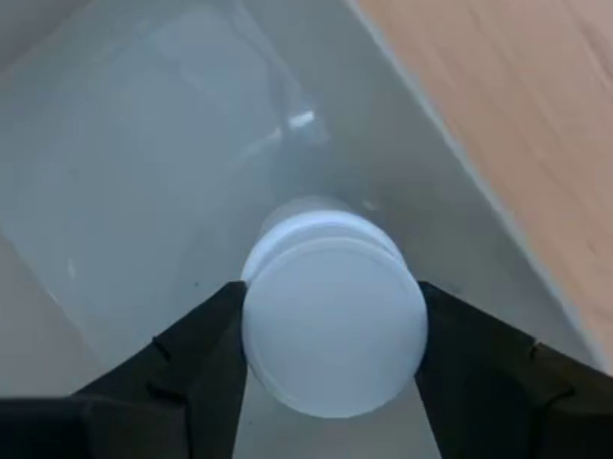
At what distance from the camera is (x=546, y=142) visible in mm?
183

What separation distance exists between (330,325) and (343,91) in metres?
0.11

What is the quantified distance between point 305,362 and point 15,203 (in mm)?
145

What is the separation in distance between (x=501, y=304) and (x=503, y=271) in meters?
0.01

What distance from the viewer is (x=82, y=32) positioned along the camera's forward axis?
0.17m

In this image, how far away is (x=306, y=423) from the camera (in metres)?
0.18

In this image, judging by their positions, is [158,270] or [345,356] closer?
[345,356]

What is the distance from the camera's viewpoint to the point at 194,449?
2.53 inches

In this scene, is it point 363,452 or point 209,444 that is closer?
point 209,444

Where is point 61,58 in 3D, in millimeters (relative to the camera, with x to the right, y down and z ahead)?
(-91, -64, 173)

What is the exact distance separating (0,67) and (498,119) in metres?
0.18

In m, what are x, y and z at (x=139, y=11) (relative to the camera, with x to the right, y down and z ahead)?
(-0.062, -0.081, 0.172)

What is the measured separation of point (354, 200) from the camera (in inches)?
7.06

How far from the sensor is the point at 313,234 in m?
0.09

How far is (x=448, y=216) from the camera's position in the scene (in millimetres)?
168

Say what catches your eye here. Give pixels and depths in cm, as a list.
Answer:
- white pill bottle [331, 313]: 8.9 cm
- round cap [404, 319]: 9.2 cm

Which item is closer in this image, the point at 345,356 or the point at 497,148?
the point at 345,356

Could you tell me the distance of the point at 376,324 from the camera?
0.297ft
